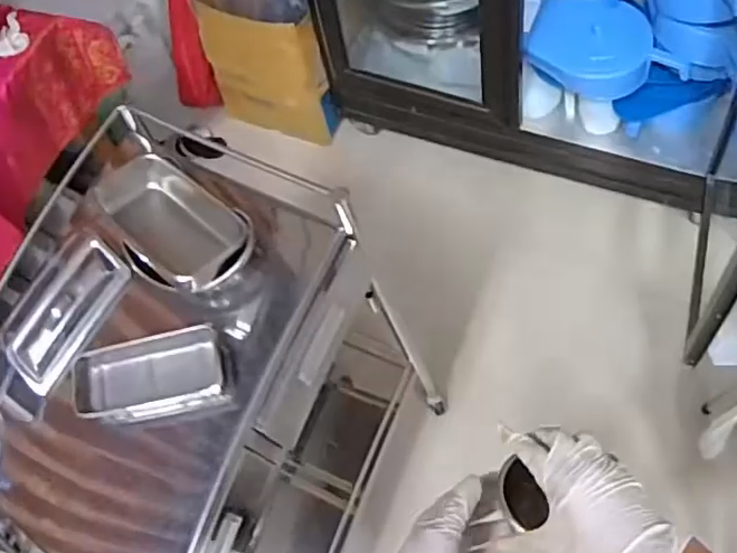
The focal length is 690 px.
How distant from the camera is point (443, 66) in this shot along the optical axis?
159.3 cm

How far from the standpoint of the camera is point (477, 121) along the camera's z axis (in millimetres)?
1649

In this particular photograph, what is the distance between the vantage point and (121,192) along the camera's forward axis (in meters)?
0.897

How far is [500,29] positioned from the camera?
1274 mm

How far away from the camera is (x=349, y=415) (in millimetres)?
2082

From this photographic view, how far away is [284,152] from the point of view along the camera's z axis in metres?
2.013

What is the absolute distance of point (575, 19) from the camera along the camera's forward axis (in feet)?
4.449

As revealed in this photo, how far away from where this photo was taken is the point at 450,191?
74.63 inches

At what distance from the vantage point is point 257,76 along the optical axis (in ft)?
5.976
